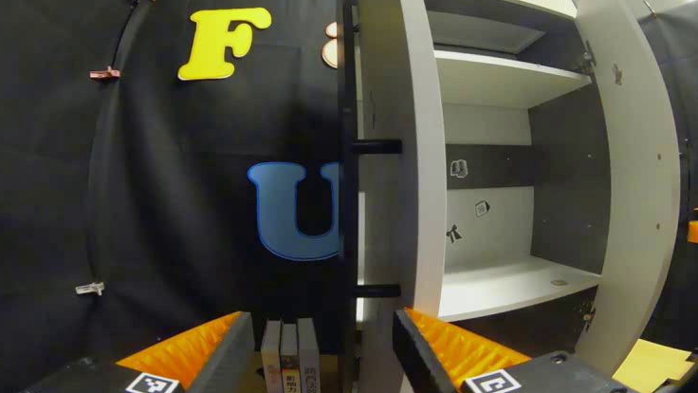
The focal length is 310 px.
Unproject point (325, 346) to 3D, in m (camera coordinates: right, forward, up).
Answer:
(-0.063, 0.874, -0.552)

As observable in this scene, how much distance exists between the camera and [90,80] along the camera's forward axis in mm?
554

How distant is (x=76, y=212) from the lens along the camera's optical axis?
54.7 cm

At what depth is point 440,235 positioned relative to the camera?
0.144 meters

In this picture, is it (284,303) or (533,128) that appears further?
(284,303)

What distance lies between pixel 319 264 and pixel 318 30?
830mm

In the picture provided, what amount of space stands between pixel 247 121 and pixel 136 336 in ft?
2.765

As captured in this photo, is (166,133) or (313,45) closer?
(166,133)

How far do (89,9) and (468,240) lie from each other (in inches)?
50.55

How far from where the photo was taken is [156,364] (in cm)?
8.2

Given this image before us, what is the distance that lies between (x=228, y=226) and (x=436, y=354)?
786mm

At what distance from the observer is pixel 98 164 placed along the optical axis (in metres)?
0.622

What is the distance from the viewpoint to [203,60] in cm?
74.7

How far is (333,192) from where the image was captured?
0.868m

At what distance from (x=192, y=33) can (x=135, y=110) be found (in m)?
0.334

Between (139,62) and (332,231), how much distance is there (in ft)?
2.768

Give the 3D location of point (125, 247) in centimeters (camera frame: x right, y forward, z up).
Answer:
(-62.8, 68.7, -18.4)

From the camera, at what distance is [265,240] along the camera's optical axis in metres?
0.823

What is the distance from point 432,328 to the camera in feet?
0.404

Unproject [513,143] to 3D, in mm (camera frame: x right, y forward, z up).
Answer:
(441, 712, 147)
